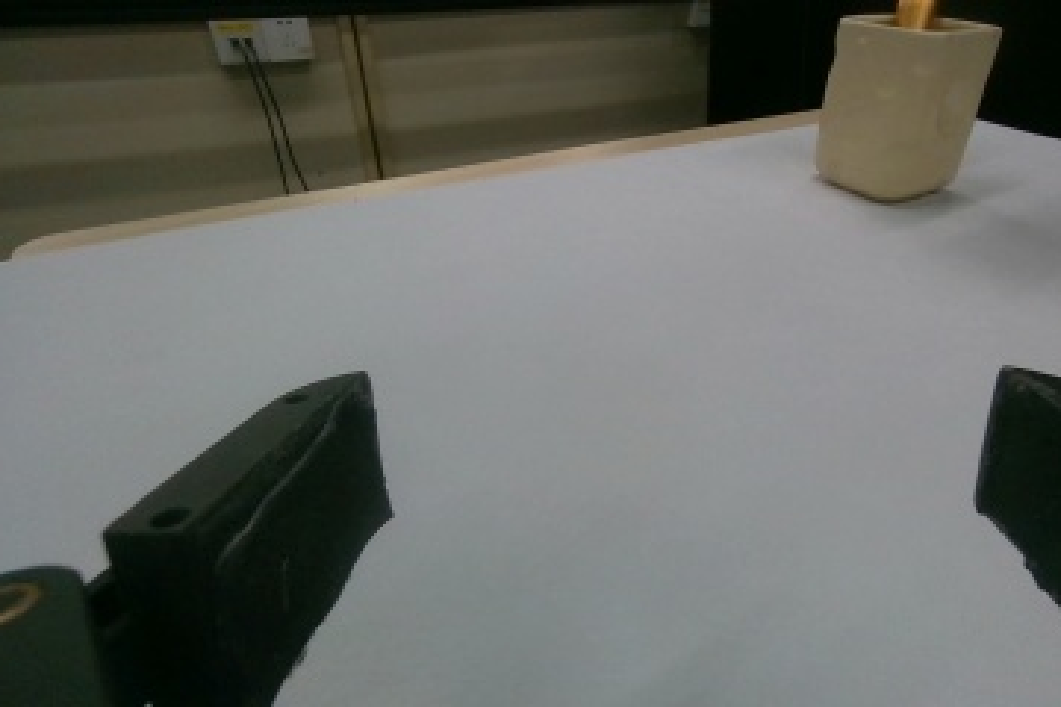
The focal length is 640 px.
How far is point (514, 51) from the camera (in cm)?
150.4
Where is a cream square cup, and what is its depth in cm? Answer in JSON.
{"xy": [903, 101], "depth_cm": 40.0}
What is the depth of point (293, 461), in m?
0.073
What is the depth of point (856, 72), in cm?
41.7
